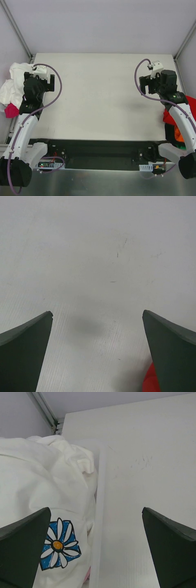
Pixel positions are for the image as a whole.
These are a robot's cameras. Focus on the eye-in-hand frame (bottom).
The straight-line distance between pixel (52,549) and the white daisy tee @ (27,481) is 4 in.
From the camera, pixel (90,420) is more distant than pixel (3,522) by 13 in.
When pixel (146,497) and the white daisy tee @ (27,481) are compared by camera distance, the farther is pixel (146,497).
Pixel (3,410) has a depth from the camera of 16 in.
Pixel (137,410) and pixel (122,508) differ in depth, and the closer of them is pixel (122,508).
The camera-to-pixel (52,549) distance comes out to 10 in.
